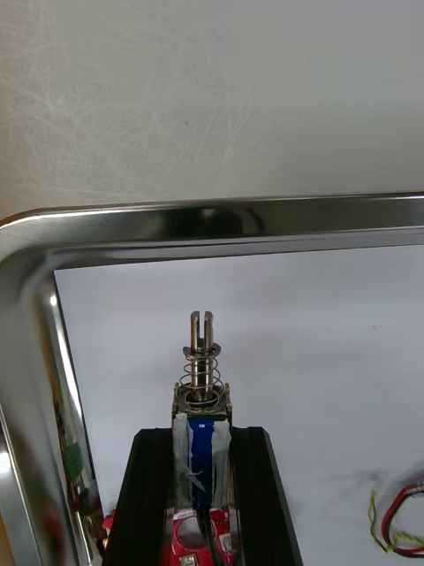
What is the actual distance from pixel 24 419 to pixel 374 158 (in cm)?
16.5

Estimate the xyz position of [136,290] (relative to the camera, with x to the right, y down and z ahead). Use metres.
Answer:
(-0.027, 0.006, 0.139)

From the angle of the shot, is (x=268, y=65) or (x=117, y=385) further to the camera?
(x=117, y=385)

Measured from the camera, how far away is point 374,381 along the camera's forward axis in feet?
0.52

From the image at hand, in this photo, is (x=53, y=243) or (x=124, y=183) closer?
(x=53, y=243)

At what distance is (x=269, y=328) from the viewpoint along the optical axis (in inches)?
5.81

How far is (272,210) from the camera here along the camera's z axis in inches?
4.10

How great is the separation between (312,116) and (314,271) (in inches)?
2.32

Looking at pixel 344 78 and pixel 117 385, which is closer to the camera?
pixel 344 78

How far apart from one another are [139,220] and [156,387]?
8.2 cm

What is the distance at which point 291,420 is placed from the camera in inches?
6.38

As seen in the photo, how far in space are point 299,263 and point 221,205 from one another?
0.05 metres

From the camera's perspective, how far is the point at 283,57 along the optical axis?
4.71 inches

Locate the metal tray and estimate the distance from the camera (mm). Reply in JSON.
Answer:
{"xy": [221, 218], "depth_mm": 104}

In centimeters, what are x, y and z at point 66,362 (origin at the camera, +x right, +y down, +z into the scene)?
(-5.7, 3.7, 14.5)

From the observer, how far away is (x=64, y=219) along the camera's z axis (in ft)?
0.33

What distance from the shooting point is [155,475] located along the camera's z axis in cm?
8.5

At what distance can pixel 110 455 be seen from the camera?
16.1 cm
